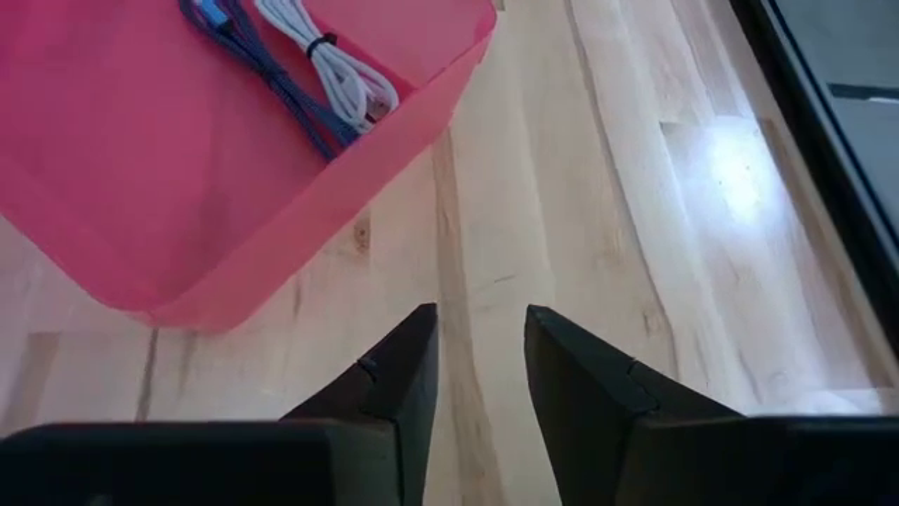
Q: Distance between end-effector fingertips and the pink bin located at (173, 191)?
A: 6.8 inches away.
